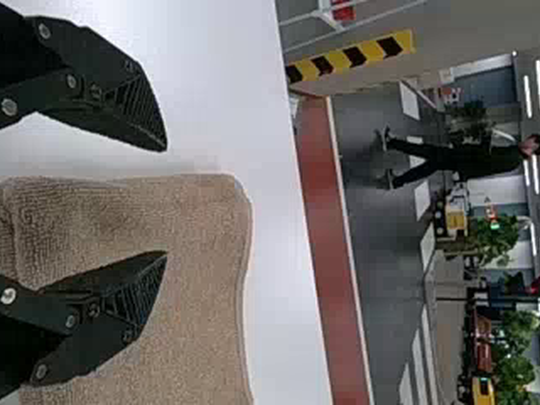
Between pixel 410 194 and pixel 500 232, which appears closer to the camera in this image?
pixel 410 194

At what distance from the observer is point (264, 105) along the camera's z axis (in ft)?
1.44

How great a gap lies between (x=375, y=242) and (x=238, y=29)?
3.76 meters

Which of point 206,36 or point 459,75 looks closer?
point 206,36

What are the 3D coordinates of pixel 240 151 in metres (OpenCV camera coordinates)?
(-0.031, -0.055, 0.396)

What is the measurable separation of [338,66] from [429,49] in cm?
49.2

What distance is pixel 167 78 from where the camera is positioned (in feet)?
1.04

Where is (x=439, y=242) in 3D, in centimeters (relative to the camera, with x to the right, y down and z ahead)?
(389.3, 91.1, 812.4)

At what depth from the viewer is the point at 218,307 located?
30.5 cm

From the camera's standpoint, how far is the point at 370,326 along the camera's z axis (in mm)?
3452

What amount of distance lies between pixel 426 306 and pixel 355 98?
4.06 m

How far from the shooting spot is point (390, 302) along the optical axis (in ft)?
13.75

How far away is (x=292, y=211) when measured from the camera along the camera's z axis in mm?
474

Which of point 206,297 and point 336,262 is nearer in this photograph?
point 206,297

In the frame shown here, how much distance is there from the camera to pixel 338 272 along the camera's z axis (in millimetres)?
2900

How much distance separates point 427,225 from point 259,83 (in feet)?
24.78

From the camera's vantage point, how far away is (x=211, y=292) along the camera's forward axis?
0.980 ft

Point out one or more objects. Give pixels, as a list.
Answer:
- towel (208, 220)
